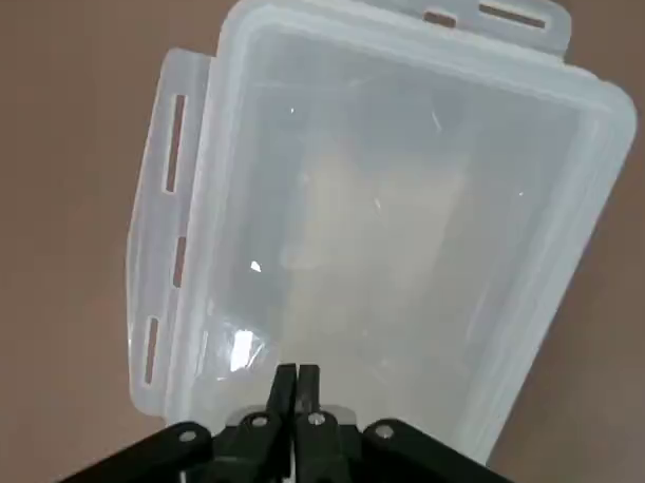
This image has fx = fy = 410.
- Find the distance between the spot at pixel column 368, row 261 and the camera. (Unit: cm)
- 26.0 cm
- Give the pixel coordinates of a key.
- no key visible
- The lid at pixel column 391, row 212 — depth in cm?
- 25.1 cm
